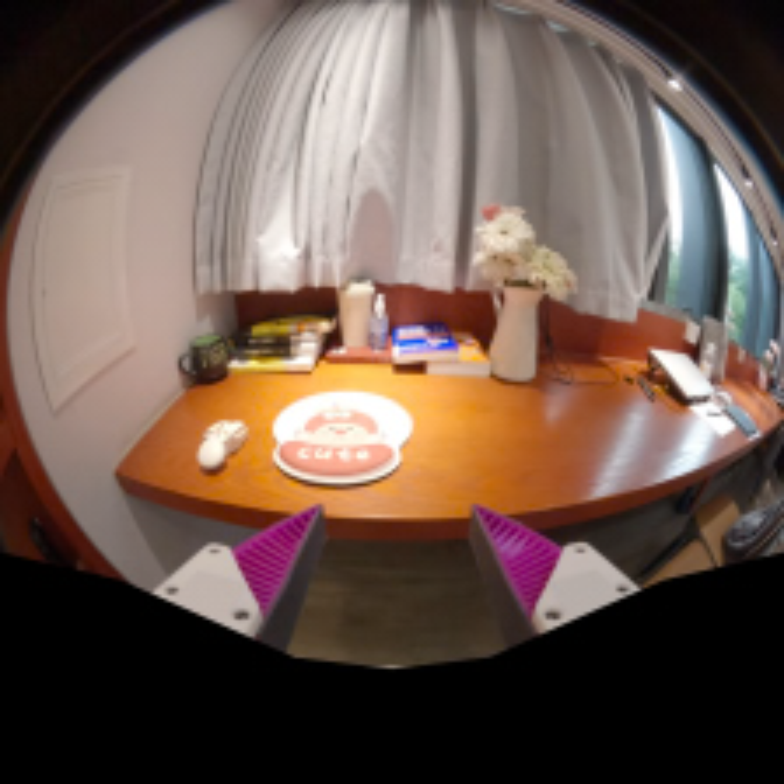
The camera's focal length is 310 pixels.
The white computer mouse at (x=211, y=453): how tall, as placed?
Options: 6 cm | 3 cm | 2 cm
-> 3 cm
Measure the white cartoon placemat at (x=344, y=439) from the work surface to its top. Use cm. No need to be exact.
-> 2 cm.
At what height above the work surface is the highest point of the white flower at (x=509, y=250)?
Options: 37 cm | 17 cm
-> 37 cm
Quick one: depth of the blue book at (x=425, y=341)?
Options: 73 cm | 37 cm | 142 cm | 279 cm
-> 73 cm
